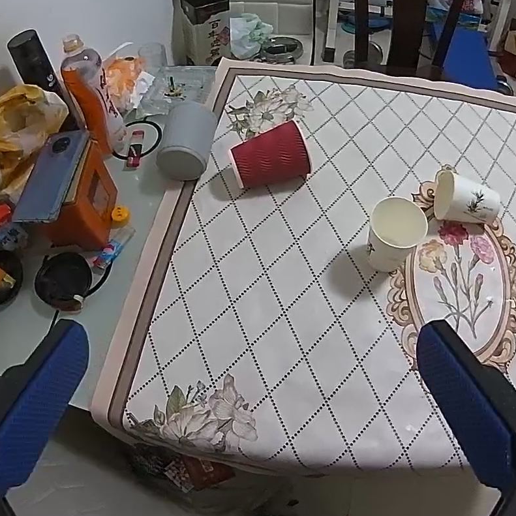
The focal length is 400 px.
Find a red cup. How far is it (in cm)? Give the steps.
Pixel: (273, 155)
Edge pixels: (232, 170), (305, 145)
Apparent span = √((305 − 232)² + (170 − 145)²) = 77 px
True span ≈ 11.2 cm
Distance = focal length × true span / apparent span = 400 × 11.2 / 77 = 58.2 cm
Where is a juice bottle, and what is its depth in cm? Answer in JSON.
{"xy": [81, 67], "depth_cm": 55.7}
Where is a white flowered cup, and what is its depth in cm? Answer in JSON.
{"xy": [462, 199], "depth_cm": 51.8}
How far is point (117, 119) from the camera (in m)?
0.667
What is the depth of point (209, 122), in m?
0.646
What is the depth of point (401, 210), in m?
0.488
